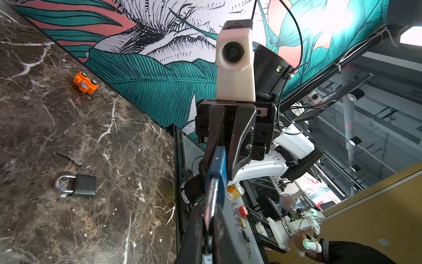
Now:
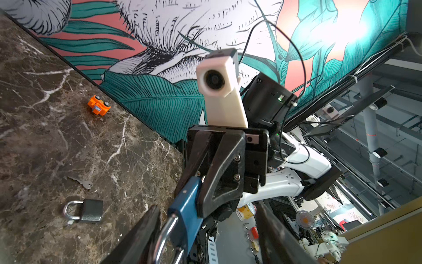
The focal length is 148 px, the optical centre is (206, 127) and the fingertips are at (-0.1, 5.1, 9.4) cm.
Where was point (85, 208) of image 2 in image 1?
[78, 183]
